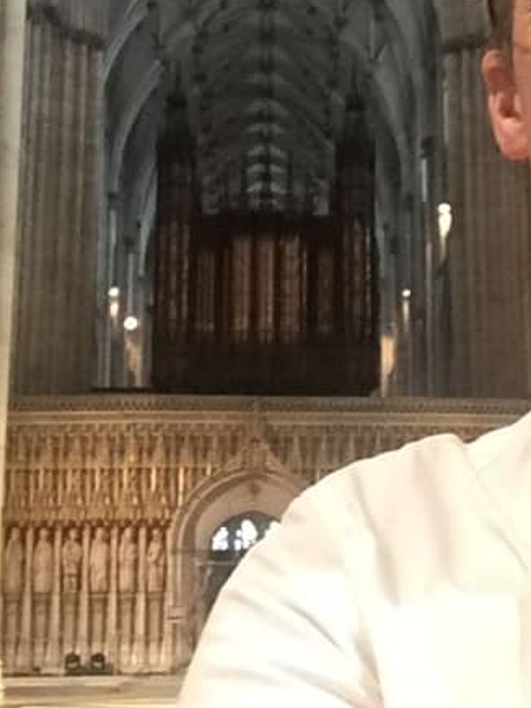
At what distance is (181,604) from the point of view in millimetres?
18553

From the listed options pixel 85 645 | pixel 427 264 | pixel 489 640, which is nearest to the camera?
pixel 489 640

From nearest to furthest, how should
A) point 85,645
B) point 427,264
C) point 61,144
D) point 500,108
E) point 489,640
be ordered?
point 489,640, point 500,108, point 85,645, point 61,144, point 427,264

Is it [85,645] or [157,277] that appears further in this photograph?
[157,277]

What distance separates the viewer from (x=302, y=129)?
138 ft

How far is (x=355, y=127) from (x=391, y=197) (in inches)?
327

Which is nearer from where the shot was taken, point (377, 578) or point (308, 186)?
point (377, 578)

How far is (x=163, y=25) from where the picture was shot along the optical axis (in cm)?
3459

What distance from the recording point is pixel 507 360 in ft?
71.9

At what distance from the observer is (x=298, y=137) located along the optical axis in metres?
42.6

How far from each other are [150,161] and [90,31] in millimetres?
14957

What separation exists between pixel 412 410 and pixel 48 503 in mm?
5164

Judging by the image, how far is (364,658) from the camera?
0.98m

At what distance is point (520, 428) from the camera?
1.17 meters

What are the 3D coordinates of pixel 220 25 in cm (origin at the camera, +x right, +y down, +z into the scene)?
(-123, -900, 3597)

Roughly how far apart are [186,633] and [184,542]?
4.32 ft

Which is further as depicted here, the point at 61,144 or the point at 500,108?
the point at 61,144

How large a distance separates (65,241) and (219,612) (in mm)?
22281

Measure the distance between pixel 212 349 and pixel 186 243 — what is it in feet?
8.54

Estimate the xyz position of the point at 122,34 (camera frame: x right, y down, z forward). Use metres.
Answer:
(-3.51, -7.86, 32.52)

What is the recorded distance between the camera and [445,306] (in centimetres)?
2716

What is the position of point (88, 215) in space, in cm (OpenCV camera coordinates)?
(-311, -245, 2346)

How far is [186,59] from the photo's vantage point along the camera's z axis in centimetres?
3676
